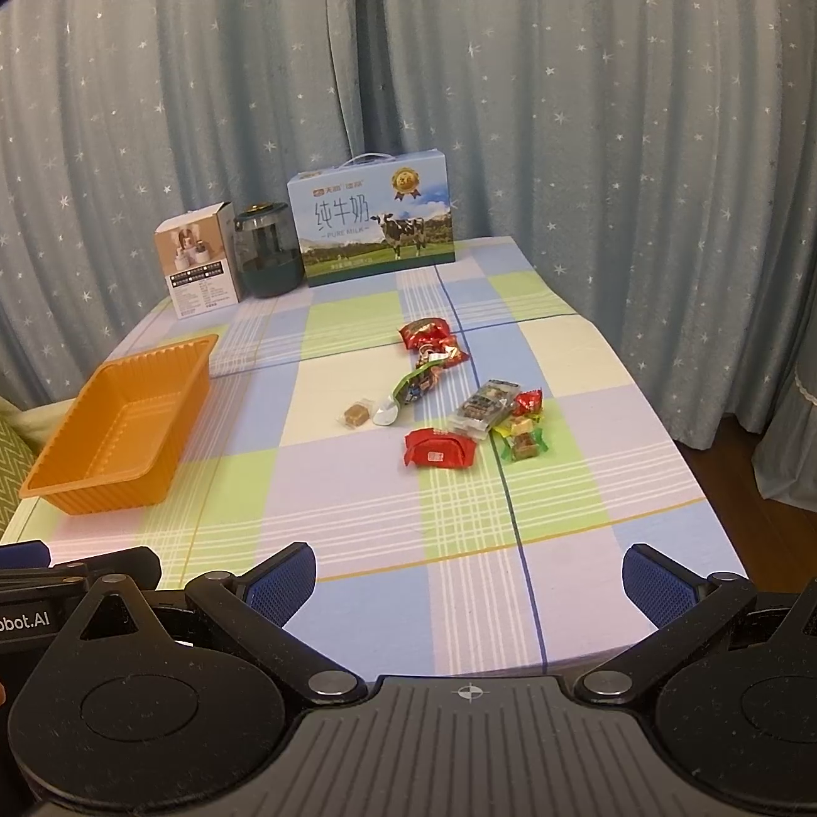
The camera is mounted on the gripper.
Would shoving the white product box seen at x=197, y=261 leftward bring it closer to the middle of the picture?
no
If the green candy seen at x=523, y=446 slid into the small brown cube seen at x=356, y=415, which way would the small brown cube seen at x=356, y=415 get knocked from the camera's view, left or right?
left
